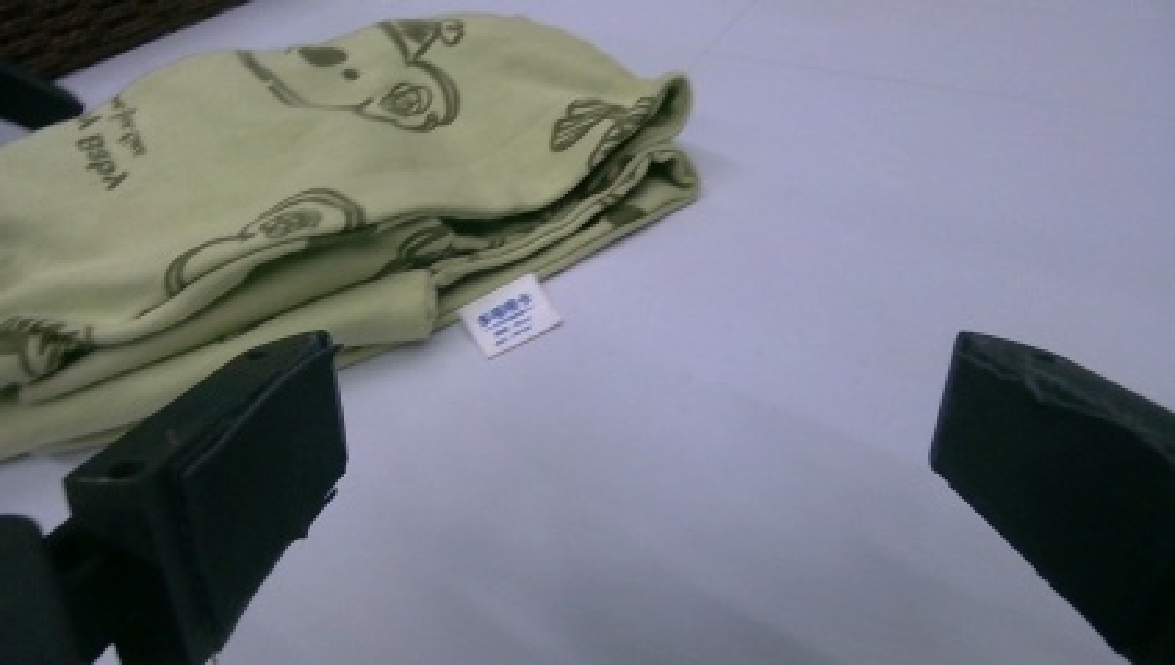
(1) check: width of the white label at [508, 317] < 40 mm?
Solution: yes
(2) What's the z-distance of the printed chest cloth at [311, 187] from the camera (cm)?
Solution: 15.9 cm
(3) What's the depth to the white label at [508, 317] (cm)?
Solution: 18.4 cm
